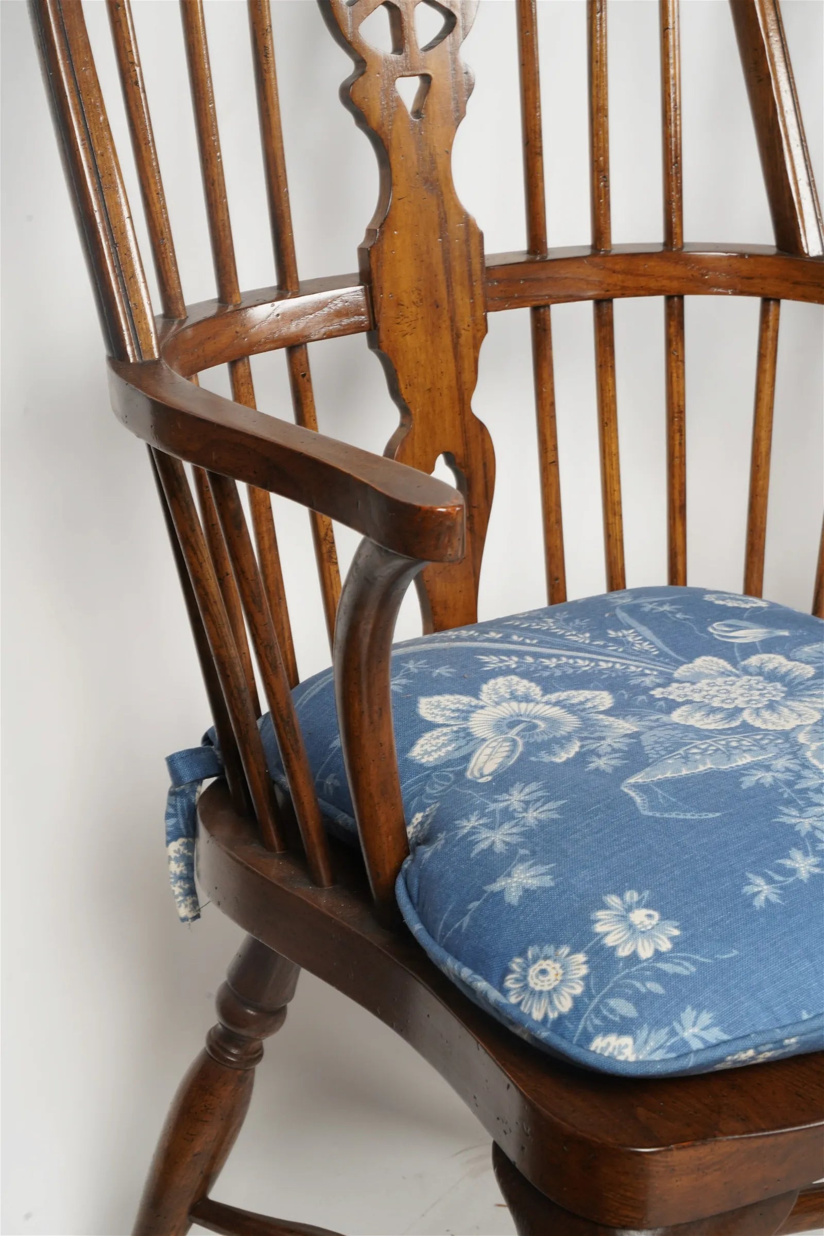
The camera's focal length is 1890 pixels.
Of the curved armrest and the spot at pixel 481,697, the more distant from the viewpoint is the spot at pixel 481,697.
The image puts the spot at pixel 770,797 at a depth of 1131 mm.
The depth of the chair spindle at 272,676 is 1166 mm.
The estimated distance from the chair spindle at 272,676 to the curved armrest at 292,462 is 177 mm.
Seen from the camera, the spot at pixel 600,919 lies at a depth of 1051 mm.
